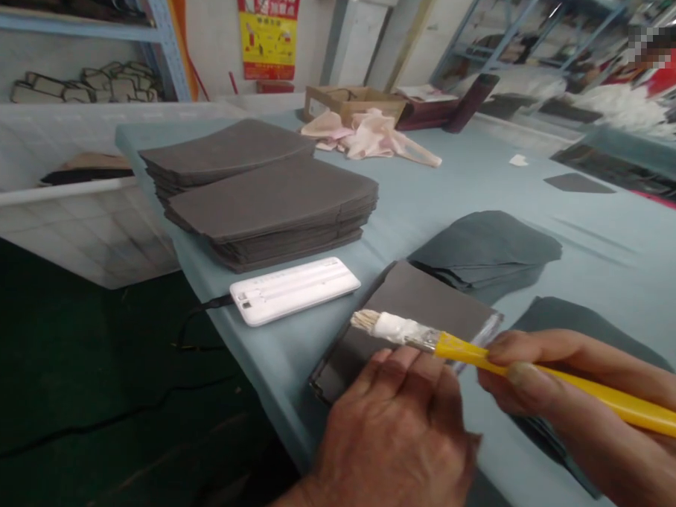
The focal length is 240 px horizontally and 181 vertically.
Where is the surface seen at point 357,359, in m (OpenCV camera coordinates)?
(0.015, 0.124, 0.203)

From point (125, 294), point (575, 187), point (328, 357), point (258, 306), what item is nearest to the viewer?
point (328, 357)

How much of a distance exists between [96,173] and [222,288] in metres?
1.08

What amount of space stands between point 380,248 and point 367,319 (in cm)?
22.4

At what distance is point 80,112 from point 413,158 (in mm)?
1246

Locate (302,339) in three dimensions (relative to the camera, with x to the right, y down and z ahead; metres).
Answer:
(-0.039, 0.123, 0.244)

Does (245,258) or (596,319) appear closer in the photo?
(245,258)

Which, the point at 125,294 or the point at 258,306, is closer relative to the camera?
the point at 258,306

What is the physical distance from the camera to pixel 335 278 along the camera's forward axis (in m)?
0.29

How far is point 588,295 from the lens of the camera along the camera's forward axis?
16.11 inches

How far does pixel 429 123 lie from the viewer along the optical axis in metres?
0.95

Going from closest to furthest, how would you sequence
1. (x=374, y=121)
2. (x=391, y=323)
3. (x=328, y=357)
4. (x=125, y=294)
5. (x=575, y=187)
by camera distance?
1. (x=391, y=323)
2. (x=328, y=357)
3. (x=374, y=121)
4. (x=575, y=187)
5. (x=125, y=294)

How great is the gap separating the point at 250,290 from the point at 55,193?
0.74 meters

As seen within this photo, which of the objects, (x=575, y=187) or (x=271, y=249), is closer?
(x=271, y=249)

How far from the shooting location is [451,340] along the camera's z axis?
15.6 cm

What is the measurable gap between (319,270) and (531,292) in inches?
13.49

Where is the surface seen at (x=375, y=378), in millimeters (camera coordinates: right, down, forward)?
(27, 126, 177)

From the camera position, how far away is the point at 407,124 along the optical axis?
35.42 inches

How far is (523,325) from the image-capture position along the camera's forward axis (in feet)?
1.13

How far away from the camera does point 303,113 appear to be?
765 millimetres

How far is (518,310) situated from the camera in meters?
0.37

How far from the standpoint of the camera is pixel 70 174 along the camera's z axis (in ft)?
2.66

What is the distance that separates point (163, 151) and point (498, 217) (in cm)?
50.7
